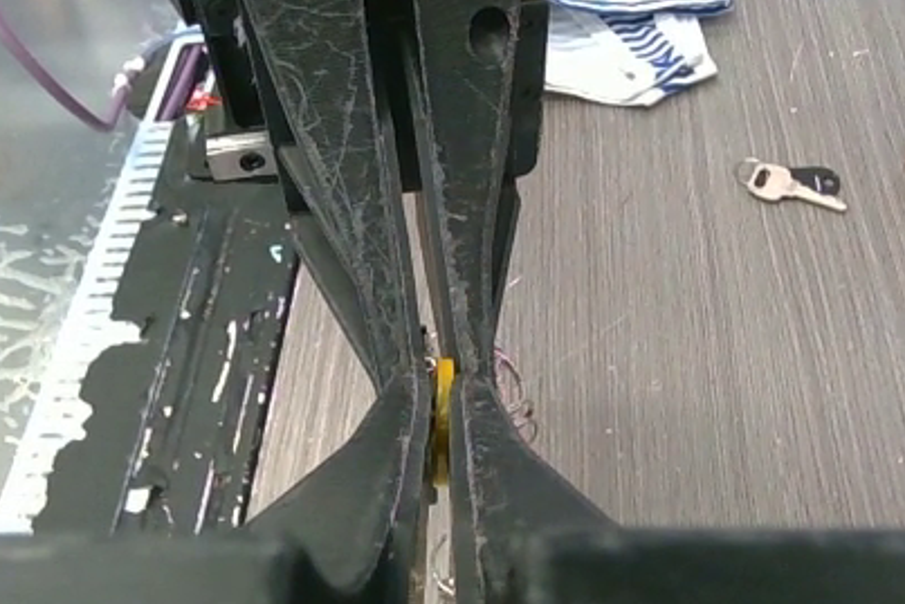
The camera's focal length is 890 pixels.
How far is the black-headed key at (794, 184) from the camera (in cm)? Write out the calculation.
Physical size ≈ 5.1 cm
Edge pixels: (747, 177), (840, 191)
Apparent size = √((840 - 747)² + (191 - 177)²) = 94 px
Distance from the camera = focal length × physical size / apparent size = 890 × 5.1 / 94 = 48.3 cm
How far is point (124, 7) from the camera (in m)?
0.670
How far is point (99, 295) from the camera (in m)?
0.510
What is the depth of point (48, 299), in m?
0.513
